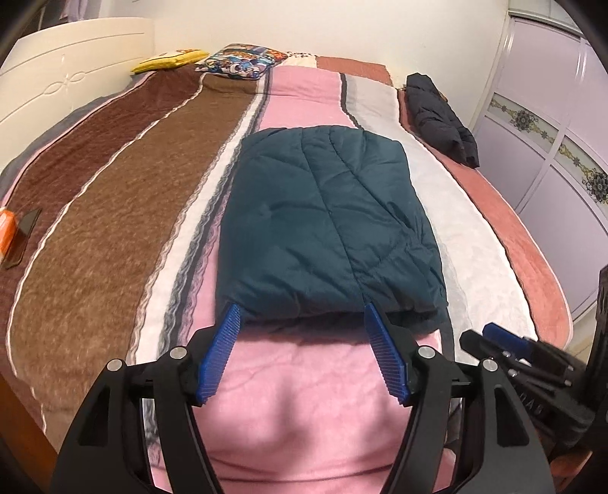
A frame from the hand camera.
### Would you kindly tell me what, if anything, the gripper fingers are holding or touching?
The gripper fingers are open and do not appear to be holding anything, though they are close to the dark teal quilted item.

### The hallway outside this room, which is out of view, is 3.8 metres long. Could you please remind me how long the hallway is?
3.8 metres long.

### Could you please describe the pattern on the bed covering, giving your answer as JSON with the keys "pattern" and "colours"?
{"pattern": "wide stripes", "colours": ["brown", "white", "grey", "pink", "orange"]}

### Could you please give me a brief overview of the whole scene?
A folded dark teal quilted item lies in the middle of a bed with a striped cover, with black gripper fingers with blue pads in front of it. A yellow item and a colourful patterned one rest at the far end, and a dark bundled padded item lies to the right. A white headboard is on the left, and pale cabinet doors with floral panels are on the right.

### Camera-to-dark teal quilted jacket at (327, 224) range? Report lengths in cm.
About 21.1 cm.

